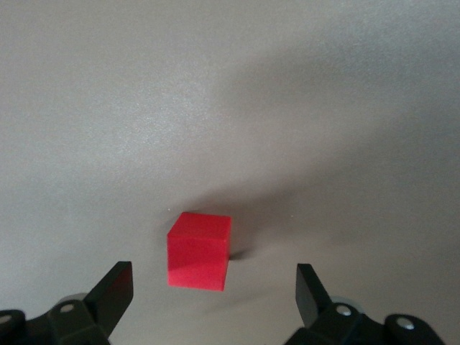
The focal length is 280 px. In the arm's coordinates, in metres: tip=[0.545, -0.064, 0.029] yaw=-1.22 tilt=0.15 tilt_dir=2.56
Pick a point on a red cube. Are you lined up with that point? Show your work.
Red cube: pixel (198, 237)
Spot straight below the gripper: (217, 273)
Gap right in the image ≈ -0.010 m
Gap up in the image ≈ 0.024 m
Image right, in the arm's axes = (cos(yaw), sin(yaw)) = (cos(-1.22), sin(-1.22)) = (0.344, -0.939)
Image up, in the arm's axes = (-sin(yaw), cos(yaw)) = (0.939, 0.344)
Move = gap right × image right + gap up × image up = -0.010 × (0.344, -0.939) + 0.024 × (0.939, 0.344) = (0.019, 0.018) m
Goal = tip + move = (0.545, -0.064) + (0.019, 0.018) = (0.564, -0.046) m
Distance to move = √(0.019² + 0.018²) = 0.026 m
Lined up (within 0.02 m)? 0.026 ≥ 0.02, so no
